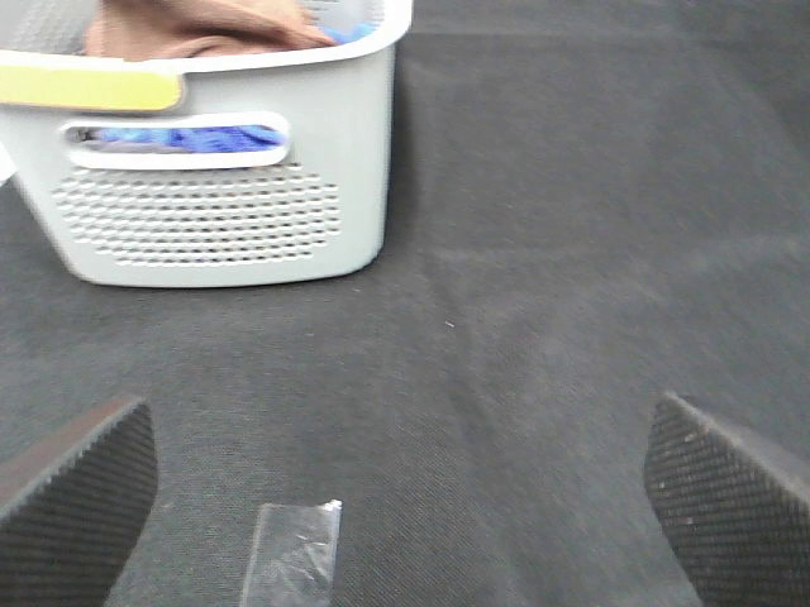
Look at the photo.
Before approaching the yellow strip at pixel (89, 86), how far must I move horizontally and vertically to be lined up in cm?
That's 13.3 centimetres to the left and 5.2 centimetres up.

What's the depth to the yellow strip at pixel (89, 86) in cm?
That's 27.2 centimetres.

